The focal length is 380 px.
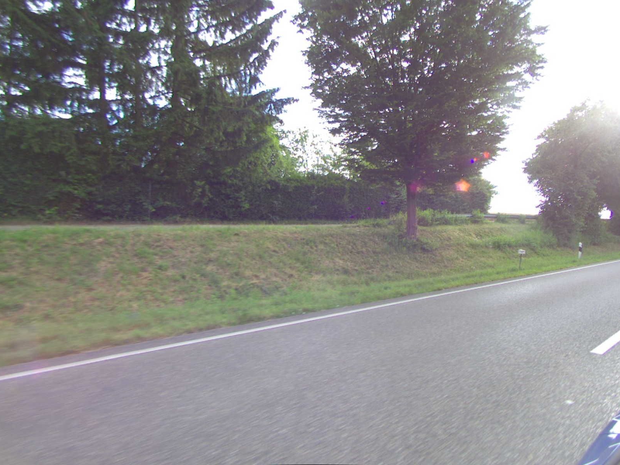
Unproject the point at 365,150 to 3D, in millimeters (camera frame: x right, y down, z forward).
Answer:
(2268, -3212, 15664)

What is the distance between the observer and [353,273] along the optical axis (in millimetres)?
12472

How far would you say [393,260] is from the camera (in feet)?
46.9

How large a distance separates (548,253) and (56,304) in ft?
83.4

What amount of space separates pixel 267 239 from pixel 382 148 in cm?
600

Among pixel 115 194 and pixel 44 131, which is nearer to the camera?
pixel 44 131

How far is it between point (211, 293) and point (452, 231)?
48.3ft

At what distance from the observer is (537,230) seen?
25216 millimetres

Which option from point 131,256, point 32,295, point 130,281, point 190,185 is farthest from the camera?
point 190,185

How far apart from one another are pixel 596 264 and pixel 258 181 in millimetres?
15625

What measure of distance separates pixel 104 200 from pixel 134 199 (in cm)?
117

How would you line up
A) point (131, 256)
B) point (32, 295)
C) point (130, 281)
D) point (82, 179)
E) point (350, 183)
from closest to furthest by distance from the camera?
point (32, 295) < point (130, 281) < point (131, 256) < point (82, 179) < point (350, 183)

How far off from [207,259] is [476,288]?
22.9 ft

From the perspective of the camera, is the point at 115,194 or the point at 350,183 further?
the point at 350,183

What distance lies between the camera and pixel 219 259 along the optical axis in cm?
1040

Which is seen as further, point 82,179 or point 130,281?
point 82,179

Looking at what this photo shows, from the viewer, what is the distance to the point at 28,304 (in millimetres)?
6952

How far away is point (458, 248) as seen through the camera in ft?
59.8

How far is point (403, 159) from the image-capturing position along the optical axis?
1469 centimetres

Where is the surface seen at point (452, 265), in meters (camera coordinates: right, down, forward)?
(5.95, 1.30, 15.94)

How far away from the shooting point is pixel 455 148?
15.0 meters

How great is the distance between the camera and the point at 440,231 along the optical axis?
19245 mm

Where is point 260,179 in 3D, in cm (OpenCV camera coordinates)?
(-246, -254, 1916)
